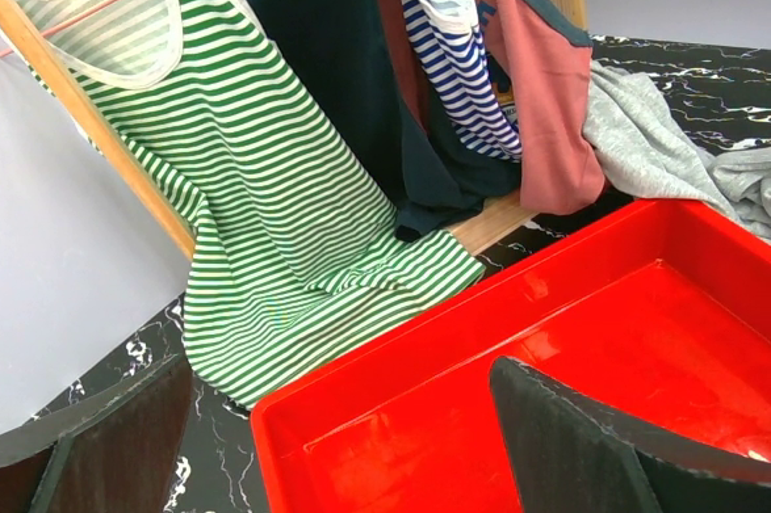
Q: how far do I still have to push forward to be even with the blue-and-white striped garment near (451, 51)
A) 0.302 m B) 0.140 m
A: A
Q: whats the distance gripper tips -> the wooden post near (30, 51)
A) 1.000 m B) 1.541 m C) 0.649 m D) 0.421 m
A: D
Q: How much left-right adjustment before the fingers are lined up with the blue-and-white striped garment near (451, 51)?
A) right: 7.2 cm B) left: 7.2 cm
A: A
